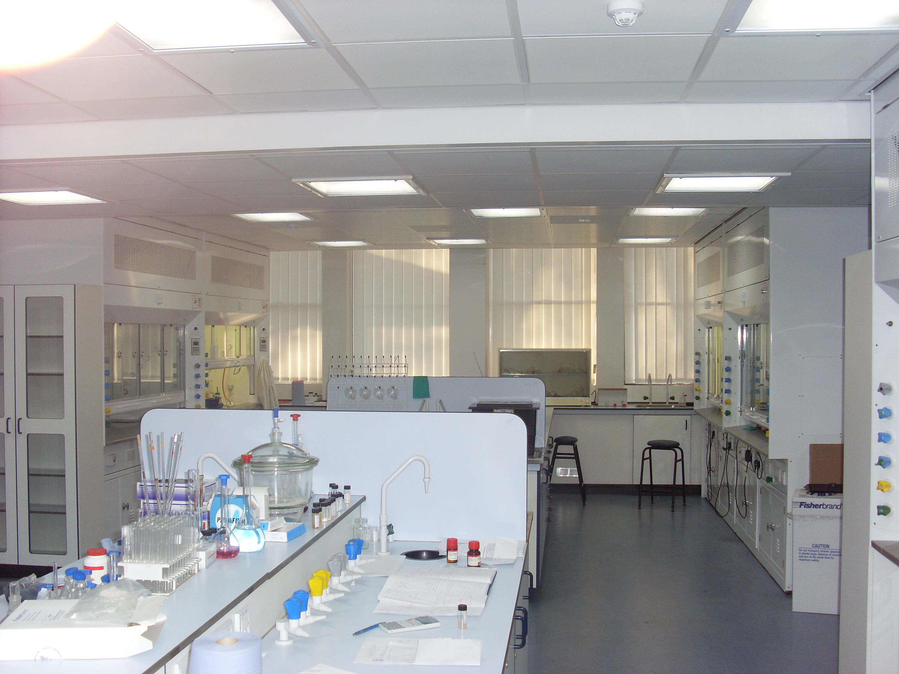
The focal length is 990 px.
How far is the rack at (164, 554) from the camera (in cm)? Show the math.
Opposite edges: (118, 564), (197, 564)
Physical span ≈ 19.0 cm
Span in pixels = 197 - 118 = 79 px
Distance = focal length × physical span / span in pixels = 990 × 19.0 / 79 = 238.1 cm
